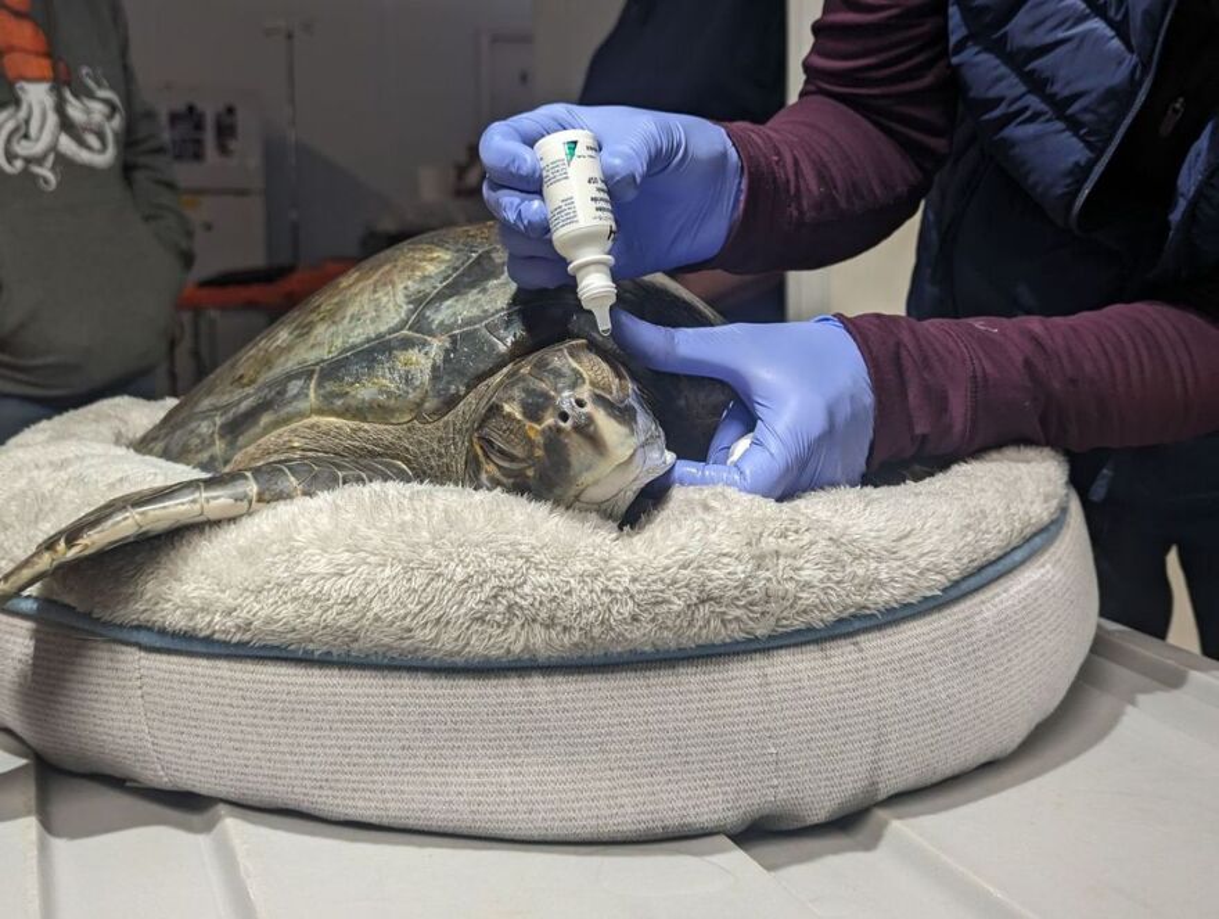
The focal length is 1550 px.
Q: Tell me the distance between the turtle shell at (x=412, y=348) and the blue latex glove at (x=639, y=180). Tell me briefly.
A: Roughly 6.6 inches.
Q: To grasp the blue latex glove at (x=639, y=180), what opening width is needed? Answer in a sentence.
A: I'd say 3.7 inches.
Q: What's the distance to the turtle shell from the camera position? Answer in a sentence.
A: It's about 34.4 inches away.
